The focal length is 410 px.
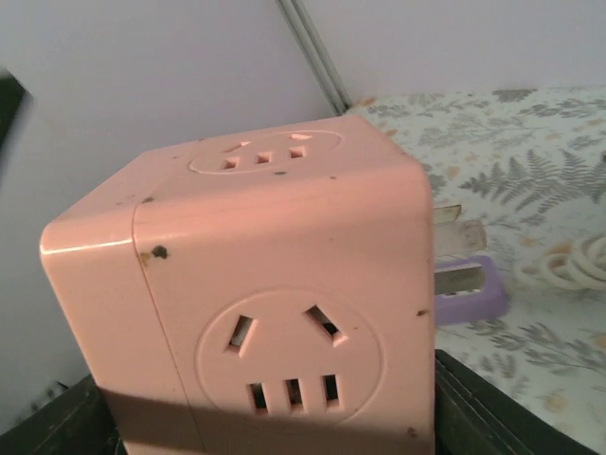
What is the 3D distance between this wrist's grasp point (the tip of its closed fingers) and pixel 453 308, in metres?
0.310

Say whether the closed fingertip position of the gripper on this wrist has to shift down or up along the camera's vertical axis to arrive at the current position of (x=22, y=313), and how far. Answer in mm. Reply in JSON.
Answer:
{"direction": "down", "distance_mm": 91}

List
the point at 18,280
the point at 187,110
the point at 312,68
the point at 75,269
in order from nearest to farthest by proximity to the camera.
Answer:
the point at 75,269, the point at 18,280, the point at 187,110, the point at 312,68

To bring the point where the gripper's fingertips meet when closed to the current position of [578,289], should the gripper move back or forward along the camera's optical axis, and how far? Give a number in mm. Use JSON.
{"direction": "forward", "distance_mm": 243}

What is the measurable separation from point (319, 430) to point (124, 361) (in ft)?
0.122

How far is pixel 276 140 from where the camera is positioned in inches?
3.59

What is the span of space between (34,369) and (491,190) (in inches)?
27.10

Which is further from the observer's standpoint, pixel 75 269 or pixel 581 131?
pixel 581 131

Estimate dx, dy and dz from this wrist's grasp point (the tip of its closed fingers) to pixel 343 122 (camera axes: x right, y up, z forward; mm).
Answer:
(15, 60, 3)

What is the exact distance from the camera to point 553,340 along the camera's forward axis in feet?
1.102

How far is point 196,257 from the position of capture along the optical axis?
60 mm

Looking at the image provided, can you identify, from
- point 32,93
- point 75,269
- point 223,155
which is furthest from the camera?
point 32,93

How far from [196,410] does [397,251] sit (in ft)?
0.149

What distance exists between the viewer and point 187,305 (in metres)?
0.063

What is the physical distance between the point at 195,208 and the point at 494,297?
349mm

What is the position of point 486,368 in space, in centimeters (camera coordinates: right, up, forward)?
(15.0, -11.6, 34.4)

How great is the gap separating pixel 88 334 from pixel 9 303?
0.628 meters

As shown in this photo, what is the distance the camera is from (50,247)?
0.059 m

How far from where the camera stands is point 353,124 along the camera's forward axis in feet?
0.310

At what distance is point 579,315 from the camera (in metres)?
0.341

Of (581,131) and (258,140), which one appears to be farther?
(581,131)

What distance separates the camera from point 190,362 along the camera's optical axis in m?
0.067

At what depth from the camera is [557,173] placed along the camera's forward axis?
0.452 m

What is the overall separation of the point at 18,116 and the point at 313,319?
0.192 m

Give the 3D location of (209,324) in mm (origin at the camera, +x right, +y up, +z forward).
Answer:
(-15, -16, 65)

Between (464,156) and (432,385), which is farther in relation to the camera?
(464,156)

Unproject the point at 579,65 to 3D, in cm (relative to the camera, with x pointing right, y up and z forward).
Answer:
(33.1, 19.4, 51.2)
